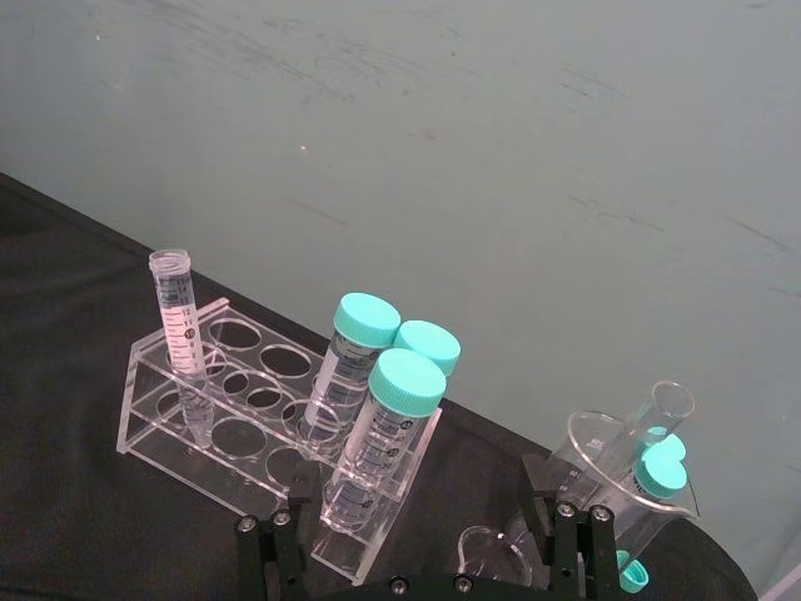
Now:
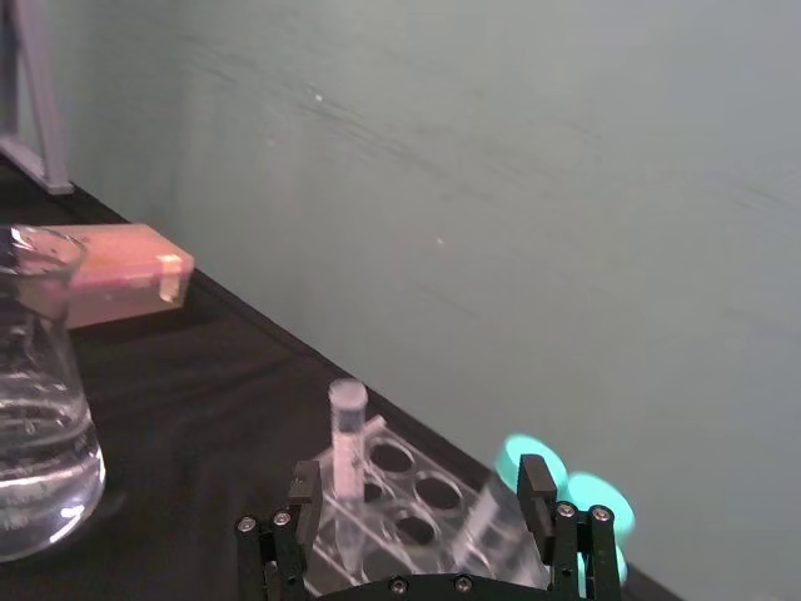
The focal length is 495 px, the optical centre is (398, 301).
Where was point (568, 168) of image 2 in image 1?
[425, 62]
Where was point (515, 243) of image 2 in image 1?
[378, 144]
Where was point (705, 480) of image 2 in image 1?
[557, 354]
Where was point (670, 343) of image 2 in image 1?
[525, 233]
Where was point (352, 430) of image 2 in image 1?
[179, 299]
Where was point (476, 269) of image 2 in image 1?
[342, 174]
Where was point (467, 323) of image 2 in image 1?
[338, 231]
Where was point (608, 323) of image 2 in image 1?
[470, 219]
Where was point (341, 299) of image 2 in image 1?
[204, 217]
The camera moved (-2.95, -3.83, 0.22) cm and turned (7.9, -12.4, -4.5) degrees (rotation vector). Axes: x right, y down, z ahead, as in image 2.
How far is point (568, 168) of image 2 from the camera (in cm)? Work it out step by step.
Match in image 1: (425, 62)
Lens distortion: small
With the camera's turn undone = (425, 62) rotated by (-7.9, 12.4, 4.5) degrees = (547, 141)
Parallax in y = 141 − 168 = -27 px
Pixels from centre = 141 − 301 = -160 px
Depth = (focal length × move down − pixels from centre × move ahead) / parallax = (495 × (-3.83) − (-160) × 0.22) / (-27) = (-1895.85 − (-35.2)) / (-27) = -1860.65 / (-27) = 68.9 cm
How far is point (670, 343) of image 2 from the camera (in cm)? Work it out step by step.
Match in image 1: (525, 233)
Lens distortion: small
With the camera's turn undone = (525, 233) rotated by (-7.9, 12.4, 4.5) degrees = (649, 314)
Parallax in y = 314 − 343 = -29 px
Pixels from centre = 314 − 301 = 13 px
Depth = (focal length × move down − pixels from centre × move ahead) / parallax = (495 × (-3.83) − 13 × 0.22) / (-29) = (-1895.85 − 2.86) / (-29) = -1898.71 / (-29) = 65.5 cm
